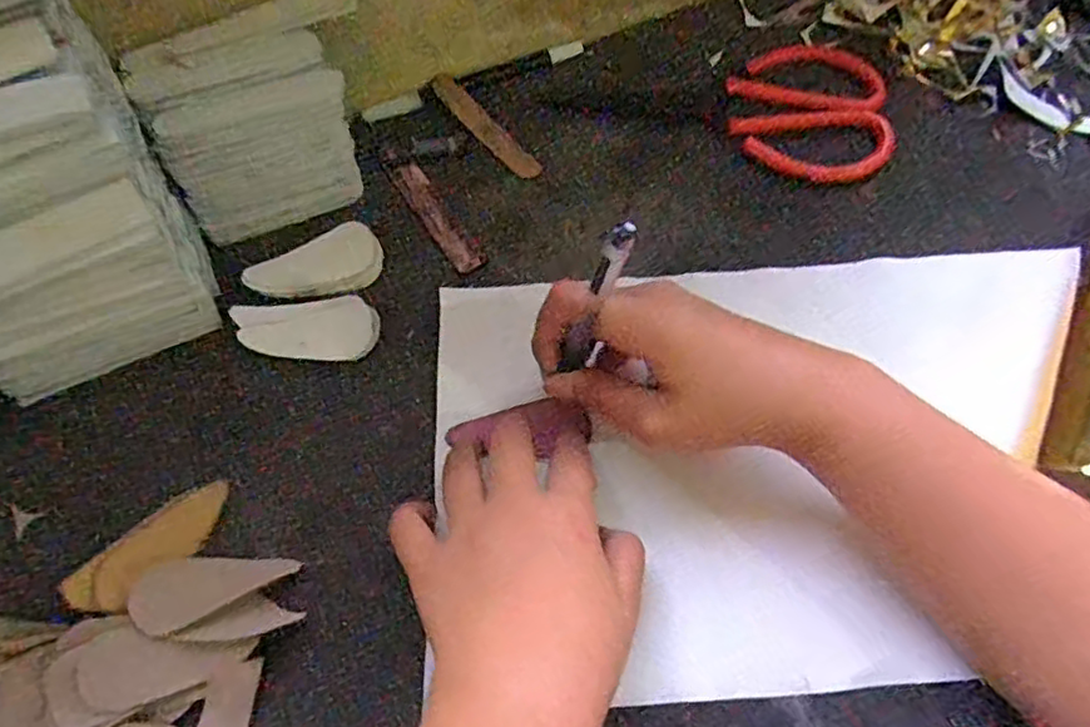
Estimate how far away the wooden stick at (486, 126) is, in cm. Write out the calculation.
Opposite edges: (435, 78), (536, 177)
Real span ≈ 8.6 cm
Apparent span = √((536 - 435)² + (177 - 78)²) = 141 px
Focal length ≈ 700 px
Depth = focal length × real span / apparent span = 700 × 8.6 / 141 = 42.7 cm
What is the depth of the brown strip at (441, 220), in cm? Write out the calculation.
Opposite edges: (389, 151), (475, 270)
Real span ≈ 8.6 cm
Apparent span = √((475 - 389)² + (270 - 151)²) = 147 px
Depth = focal length × real span / apparent span = 700 × 8.6 / 147 = 41.0 cm
